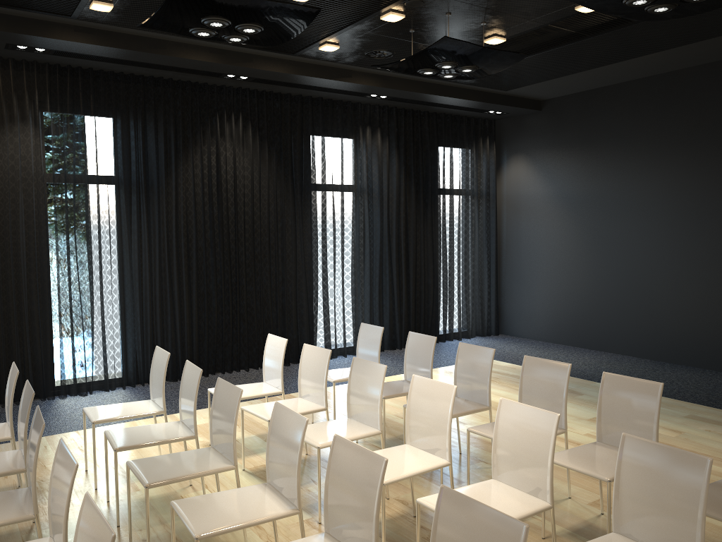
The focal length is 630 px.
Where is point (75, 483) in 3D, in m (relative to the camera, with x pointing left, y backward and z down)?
(1.98, -4.34, 1.48)

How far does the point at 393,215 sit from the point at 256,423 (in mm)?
4157

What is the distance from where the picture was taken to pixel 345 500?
2499 millimetres

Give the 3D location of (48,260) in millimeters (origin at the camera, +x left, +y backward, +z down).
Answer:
(3206, -6410, -105)

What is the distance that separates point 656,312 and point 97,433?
6732mm

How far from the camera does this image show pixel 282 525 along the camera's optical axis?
3.68 m

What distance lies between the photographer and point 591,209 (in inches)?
348

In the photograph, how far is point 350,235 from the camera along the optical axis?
27.9 ft

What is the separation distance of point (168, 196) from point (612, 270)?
5904 millimetres

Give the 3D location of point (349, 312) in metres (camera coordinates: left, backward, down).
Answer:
(0.16, -8.61, 0.58)

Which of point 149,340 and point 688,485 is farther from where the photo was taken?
point 149,340

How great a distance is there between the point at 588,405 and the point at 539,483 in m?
3.49

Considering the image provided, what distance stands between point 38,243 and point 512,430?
17.8 ft

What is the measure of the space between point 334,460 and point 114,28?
5052 millimetres

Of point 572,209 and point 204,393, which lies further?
point 572,209

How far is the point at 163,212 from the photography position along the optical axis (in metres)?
7.08

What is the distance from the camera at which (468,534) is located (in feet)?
6.43

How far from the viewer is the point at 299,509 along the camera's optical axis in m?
2.85

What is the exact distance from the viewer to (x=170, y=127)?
7082mm

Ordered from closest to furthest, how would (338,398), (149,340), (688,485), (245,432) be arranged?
(688,485) < (245,432) < (338,398) < (149,340)

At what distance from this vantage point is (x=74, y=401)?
21.3ft

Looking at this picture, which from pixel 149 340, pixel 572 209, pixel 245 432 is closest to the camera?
pixel 245 432

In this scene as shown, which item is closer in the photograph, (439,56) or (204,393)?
(439,56)
